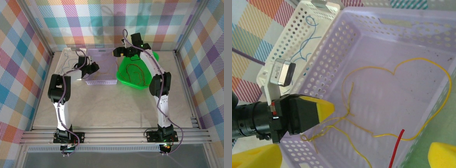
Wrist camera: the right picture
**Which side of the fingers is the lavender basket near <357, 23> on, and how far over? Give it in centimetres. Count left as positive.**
-1.0

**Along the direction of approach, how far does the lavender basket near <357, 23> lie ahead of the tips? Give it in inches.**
12.2

